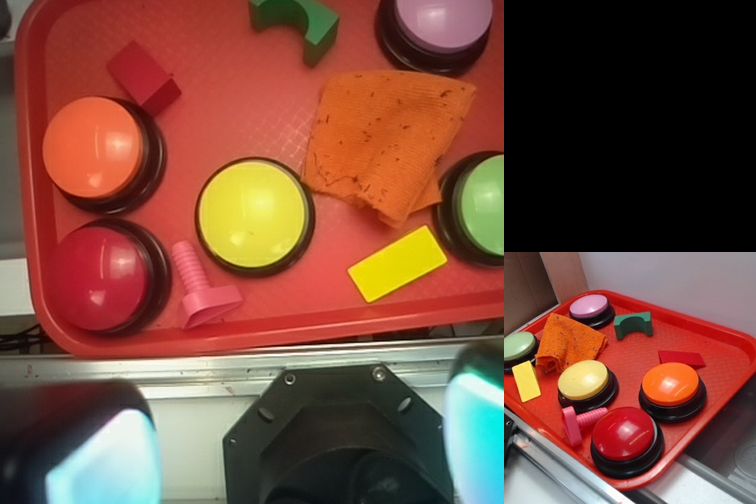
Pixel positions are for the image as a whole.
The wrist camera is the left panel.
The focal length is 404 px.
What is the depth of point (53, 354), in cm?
30.4
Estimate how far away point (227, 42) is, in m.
0.307
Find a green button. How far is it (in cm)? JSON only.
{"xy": [497, 207], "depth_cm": 27.2}
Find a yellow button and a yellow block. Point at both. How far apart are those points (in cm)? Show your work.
Yellow button: pixel (253, 216), depth ~ 27.1 cm
Yellow block: pixel (398, 262), depth ~ 28.9 cm
Difference across the image ~ 10.6 cm
Depth difference = 28.9 - 27.1 = 1.8 cm
Total distance = sqrt(difference across the image**2 + depth difference**2) = sqrt(10.6**2 + 1.8**2) = 10.8 cm
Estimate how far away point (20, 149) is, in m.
0.288
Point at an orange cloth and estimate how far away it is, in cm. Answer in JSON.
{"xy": [388, 142], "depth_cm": 27.2}
